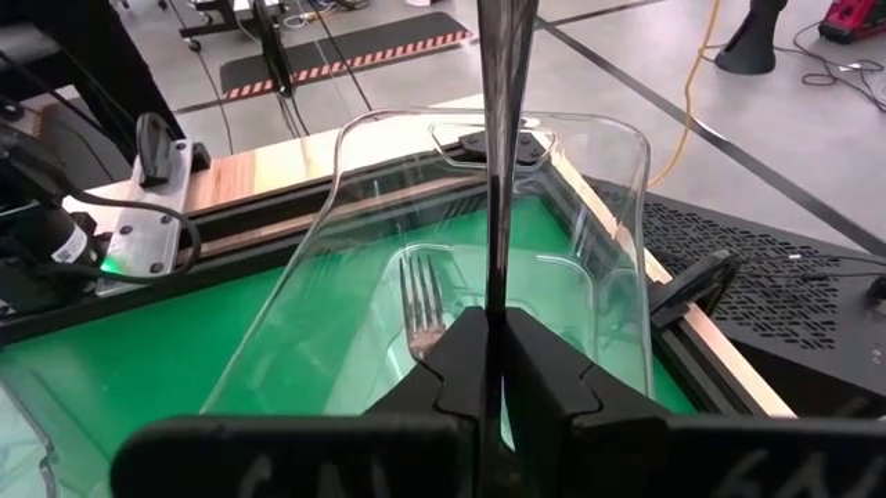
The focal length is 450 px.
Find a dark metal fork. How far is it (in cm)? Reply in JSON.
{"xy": [420, 285], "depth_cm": 32.9}
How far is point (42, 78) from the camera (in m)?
0.597
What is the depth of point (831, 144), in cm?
190.9
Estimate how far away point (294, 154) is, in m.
0.453
